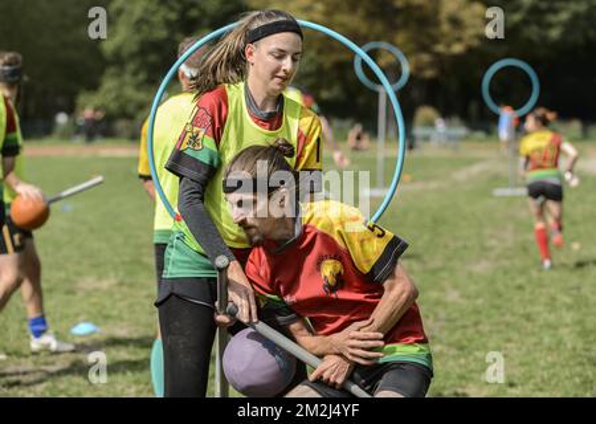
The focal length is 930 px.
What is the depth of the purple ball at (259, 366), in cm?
385.9
